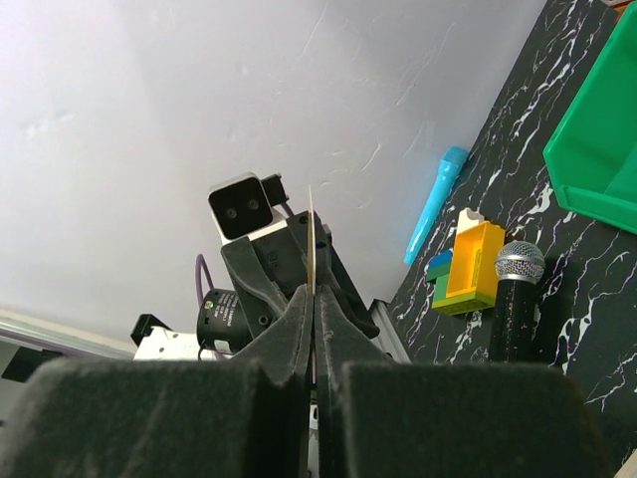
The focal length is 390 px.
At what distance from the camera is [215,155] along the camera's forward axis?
70.9cm

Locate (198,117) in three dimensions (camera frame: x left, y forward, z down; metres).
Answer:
(0.212, 0.685, -0.222)

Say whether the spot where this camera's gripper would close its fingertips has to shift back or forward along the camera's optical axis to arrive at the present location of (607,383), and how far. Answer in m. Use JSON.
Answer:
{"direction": "forward", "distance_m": 0.173}

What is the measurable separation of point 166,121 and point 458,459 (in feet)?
2.45

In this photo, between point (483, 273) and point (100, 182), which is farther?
point (100, 182)

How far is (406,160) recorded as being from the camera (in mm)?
734

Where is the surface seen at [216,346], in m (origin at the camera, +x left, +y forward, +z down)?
(0.090, 0.341, 0.090)

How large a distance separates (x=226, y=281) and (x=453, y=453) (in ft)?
2.60

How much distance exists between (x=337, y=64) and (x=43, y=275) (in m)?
0.69

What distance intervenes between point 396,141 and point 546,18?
0.963 ft

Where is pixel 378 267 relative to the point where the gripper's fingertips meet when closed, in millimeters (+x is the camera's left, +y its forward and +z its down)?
(-124, 655, 30)

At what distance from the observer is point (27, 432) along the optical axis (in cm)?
3.0

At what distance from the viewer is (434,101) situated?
0.70 m

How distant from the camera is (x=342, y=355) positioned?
8.1 cm

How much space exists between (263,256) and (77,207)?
62.0 cm

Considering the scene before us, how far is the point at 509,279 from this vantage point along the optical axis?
1.372ft

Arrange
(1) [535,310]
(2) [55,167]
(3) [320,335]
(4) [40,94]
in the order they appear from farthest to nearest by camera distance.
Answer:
(2) [55,167], (4) [40,94], (1) [535,310], (3) [320,335]

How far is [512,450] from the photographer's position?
0.03m

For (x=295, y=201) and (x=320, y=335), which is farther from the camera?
(x=295, y=201)

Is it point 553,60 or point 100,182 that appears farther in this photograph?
point 100,182

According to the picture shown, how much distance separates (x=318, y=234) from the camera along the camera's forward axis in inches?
10.41

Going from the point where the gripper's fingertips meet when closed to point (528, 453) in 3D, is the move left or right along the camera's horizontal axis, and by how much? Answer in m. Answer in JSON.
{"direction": "right", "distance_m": 0.017}

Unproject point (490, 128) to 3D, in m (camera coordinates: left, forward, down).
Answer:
(-0.286, 0.648, -0.190)

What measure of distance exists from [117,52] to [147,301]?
1.525ft

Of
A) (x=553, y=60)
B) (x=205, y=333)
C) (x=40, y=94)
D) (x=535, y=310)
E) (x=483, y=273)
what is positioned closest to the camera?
(x=205, y=333)

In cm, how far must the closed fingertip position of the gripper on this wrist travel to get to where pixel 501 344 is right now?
32.9

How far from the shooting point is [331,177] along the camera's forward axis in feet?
2.42
